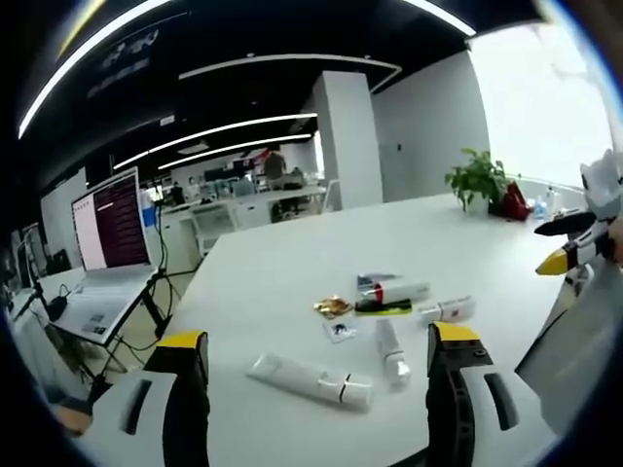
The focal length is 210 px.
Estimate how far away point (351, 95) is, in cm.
260.8
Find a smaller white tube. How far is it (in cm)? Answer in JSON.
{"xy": [391, 352], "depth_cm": 24.7}
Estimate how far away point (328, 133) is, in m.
2.856
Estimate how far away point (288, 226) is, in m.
1.121
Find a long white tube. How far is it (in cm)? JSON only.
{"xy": [311, 379], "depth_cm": 23.4}
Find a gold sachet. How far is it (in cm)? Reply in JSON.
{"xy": [333, 306], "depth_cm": 41.7}
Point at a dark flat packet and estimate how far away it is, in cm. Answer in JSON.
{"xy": [382, 308], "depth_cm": 38.3}
